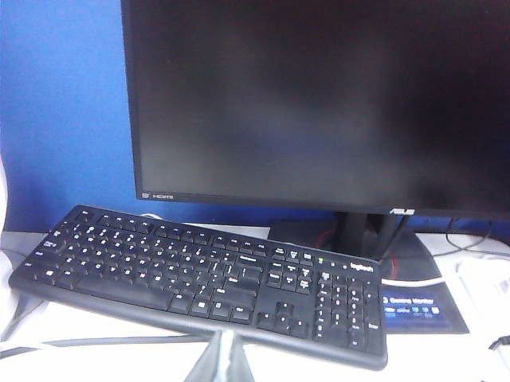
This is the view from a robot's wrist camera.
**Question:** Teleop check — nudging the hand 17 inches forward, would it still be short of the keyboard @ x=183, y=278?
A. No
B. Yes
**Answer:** A. No

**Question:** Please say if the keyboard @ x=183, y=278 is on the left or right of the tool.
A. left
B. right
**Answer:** A. left

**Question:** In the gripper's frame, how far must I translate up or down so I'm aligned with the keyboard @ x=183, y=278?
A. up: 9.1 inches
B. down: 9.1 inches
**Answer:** B. down: 9.1 inches

